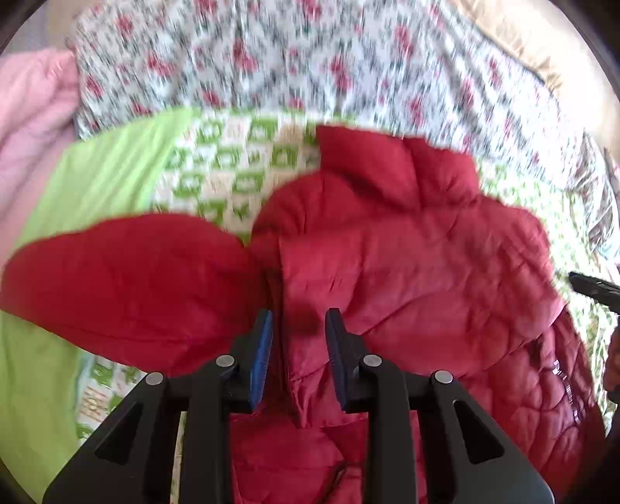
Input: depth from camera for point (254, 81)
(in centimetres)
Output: 29.0 centimetres or so.
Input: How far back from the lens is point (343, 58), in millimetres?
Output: Its depth is about 256 millimetres.
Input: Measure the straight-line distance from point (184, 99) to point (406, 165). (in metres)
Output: Roughly 0.361 metres in a straight line.
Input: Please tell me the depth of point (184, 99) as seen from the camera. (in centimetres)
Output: Roughly 30.4 centimetres from the viewpoint.
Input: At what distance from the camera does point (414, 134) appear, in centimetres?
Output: Close to 35.8 centimetres.
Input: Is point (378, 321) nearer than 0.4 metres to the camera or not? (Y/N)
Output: Y
